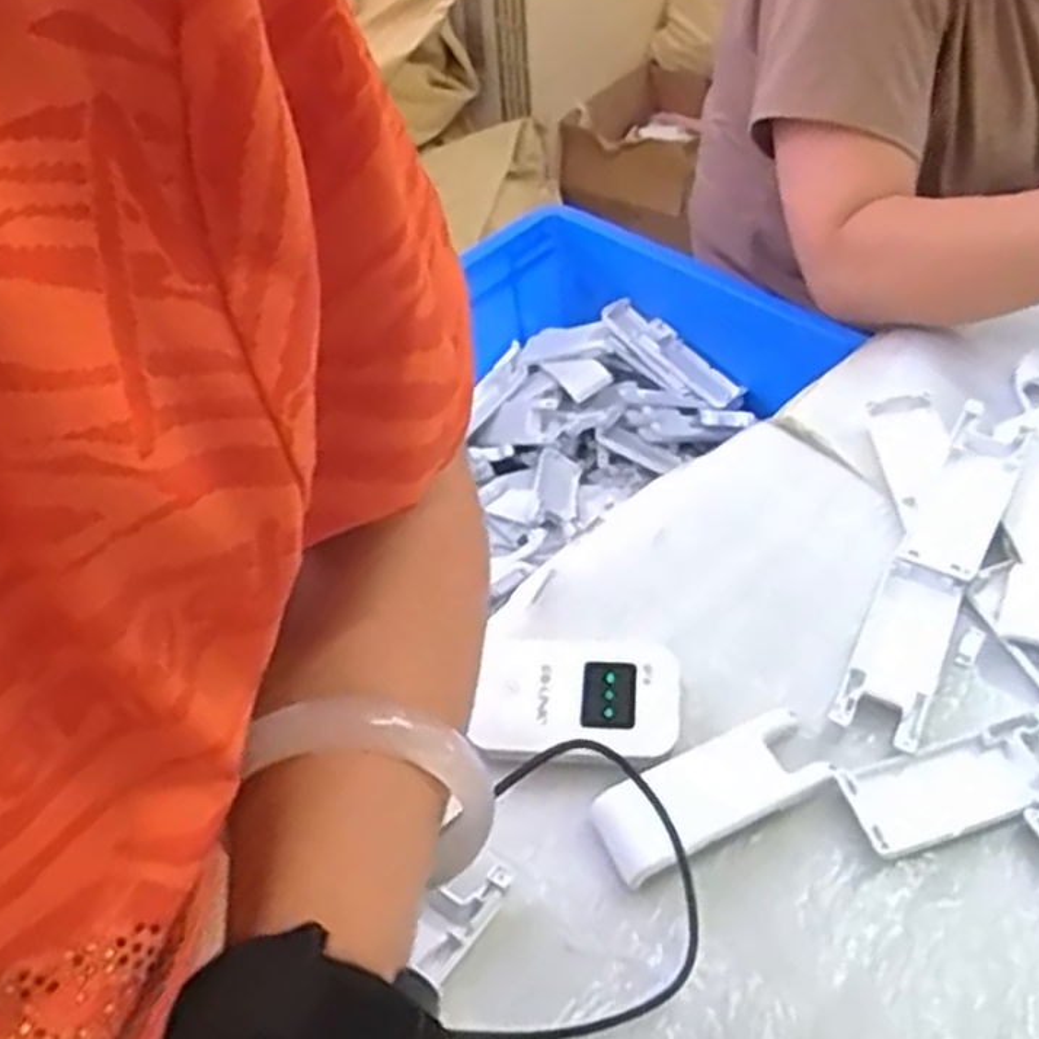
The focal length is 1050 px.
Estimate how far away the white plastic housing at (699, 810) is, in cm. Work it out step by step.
Edge pixels: (619, 876), (830, 764)
Real size ~ 10.5 cm
Size in pixels = sqrt((830 - 619)**2 + (876 - 764)**2) = 239 px
Depth = focal length * real size / size in pixels = 1050 * 10.5 / 239 = 46.1 cm
